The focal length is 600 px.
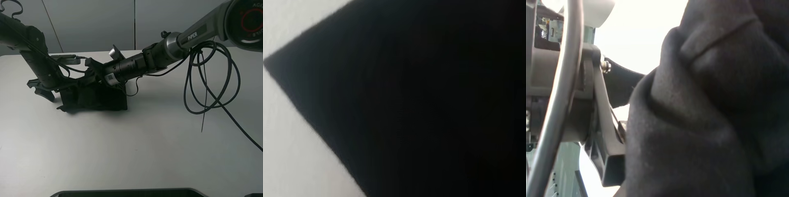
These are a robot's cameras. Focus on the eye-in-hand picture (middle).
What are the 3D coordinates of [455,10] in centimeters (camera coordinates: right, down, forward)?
(1.1, -1.6, 10.7)

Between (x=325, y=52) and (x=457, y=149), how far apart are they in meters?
0.030

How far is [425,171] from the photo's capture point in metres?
0.115

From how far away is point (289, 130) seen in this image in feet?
0.383

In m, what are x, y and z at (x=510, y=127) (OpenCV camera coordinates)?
(0.022, 0.005, 0.111)

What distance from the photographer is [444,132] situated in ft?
0.368

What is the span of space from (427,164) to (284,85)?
30 mm

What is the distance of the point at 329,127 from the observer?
0.377ft

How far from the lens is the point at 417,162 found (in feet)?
0.375

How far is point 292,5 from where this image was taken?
4.33 inches

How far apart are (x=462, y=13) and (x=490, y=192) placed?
3.5 centimetres

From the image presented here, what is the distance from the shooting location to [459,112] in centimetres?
11.1

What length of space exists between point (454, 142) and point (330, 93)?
25mm

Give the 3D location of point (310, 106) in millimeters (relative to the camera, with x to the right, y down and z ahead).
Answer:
(-15, 2, 114)

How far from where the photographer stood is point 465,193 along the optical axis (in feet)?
0.377

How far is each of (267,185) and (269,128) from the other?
0.039ft

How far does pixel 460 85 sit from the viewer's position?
11.0 centimetres
